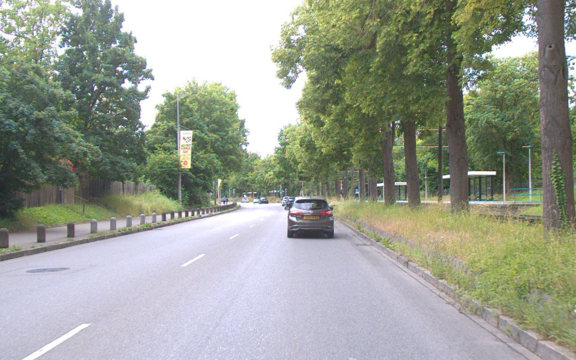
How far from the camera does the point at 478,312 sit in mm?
7984

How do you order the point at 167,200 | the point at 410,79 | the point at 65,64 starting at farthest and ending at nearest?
1. the point at 167,200
2. the point at 65,64
3. the point at 410,79

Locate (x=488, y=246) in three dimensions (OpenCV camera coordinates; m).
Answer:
(3.26, 1.02, 9.71)

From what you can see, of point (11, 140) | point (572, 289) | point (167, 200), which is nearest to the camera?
point (572, 289)

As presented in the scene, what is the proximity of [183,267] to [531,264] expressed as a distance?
7.34 m

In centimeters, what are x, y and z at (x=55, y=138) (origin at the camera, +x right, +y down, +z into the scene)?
(-999, -169, 2658)

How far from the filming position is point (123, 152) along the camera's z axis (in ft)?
139

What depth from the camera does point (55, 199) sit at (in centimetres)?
3394

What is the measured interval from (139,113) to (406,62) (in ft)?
87.3

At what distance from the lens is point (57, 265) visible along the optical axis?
14.2 meters

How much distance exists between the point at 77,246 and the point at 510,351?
16.8m

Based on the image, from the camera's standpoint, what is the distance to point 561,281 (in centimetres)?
673

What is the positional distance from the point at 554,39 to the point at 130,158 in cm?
3539

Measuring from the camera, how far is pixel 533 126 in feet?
191

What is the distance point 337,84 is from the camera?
1919 cm

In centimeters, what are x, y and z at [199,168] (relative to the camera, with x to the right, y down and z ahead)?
(-941, -114, 6488)

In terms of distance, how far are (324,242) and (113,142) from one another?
23362mm

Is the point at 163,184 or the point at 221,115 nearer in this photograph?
the point at 163,184

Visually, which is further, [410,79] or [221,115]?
[221,115]

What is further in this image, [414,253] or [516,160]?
[516,160]

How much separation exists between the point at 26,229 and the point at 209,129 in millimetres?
53981

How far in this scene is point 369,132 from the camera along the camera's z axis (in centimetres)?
2797

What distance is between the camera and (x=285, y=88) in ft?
66.6
